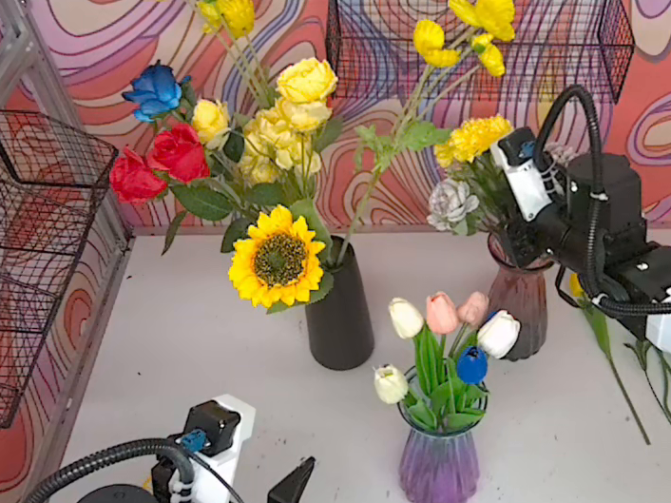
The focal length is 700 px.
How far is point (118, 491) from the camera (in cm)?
46.3
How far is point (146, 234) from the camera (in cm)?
124.8
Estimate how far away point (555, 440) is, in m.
0.972
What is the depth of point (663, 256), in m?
0.640
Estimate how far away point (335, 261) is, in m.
0.932
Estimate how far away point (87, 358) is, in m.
1.114
